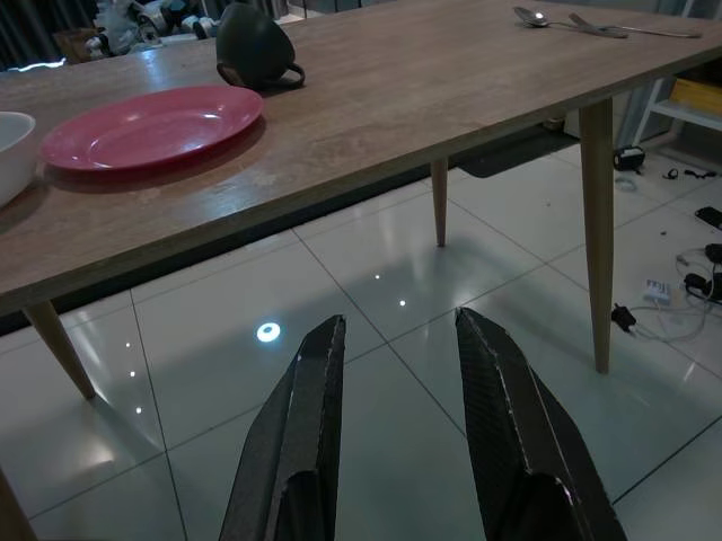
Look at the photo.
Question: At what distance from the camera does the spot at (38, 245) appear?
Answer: Approximately 33.1 cm.

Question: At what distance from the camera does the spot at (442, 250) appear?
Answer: Approximately 148.4 cm.

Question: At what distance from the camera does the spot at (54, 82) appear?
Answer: Approximately 76.3 cm.

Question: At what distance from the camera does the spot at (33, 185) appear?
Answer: Approximately 41.1 cm.

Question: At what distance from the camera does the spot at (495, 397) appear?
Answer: Approximately 8.0 cm.

